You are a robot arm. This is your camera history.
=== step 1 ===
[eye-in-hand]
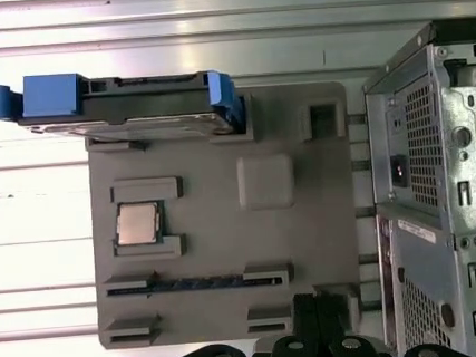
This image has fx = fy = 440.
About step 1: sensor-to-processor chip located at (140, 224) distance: 0.355 metres
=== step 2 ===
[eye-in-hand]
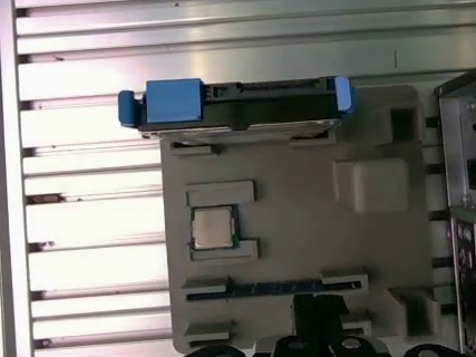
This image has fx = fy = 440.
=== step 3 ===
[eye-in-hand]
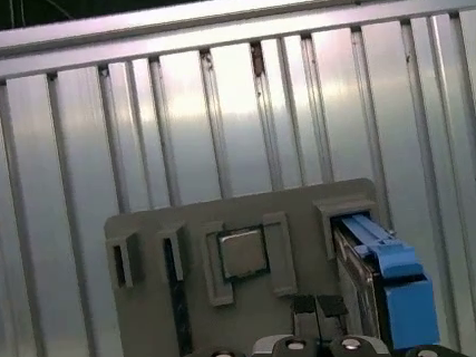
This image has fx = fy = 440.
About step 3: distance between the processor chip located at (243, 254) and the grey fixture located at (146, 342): 0.101 metres
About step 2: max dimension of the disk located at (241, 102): 0.113 metres
